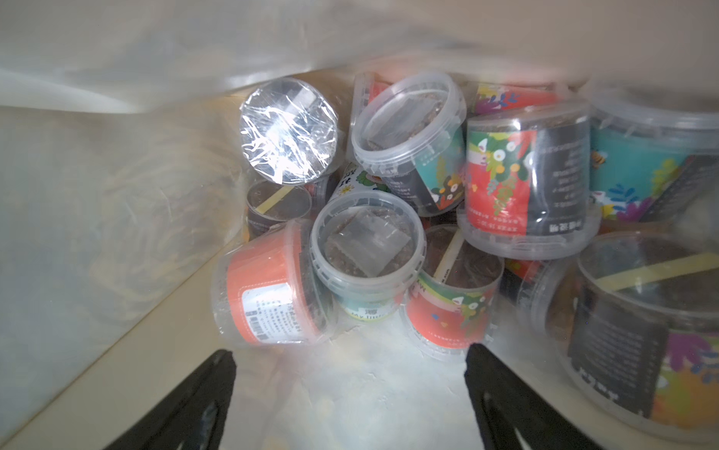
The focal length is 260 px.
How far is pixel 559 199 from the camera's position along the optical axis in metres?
0.14

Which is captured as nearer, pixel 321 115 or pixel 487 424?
pixel 487 424

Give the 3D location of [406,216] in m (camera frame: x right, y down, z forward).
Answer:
(0.030, -0.006, 0.168)

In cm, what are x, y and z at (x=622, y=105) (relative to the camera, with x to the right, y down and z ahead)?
(13.9, -5.9, 13.9)

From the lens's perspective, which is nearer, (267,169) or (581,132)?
(581,132)

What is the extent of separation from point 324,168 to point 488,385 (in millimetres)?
152

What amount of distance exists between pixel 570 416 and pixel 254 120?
0.25 m

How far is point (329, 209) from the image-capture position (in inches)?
6.85

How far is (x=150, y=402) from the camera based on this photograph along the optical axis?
18.1 cm

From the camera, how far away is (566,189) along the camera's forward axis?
137mm

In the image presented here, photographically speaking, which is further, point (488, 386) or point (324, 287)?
point (324, 287)

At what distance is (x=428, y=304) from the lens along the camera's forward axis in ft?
0.56

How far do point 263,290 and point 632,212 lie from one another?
8.47 inches

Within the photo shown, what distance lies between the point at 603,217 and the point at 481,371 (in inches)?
5.13

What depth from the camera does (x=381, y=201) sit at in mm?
173

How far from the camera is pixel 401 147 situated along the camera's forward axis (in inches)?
6.09

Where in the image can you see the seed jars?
[367,240]

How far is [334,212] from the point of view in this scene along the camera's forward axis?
0.574 ft
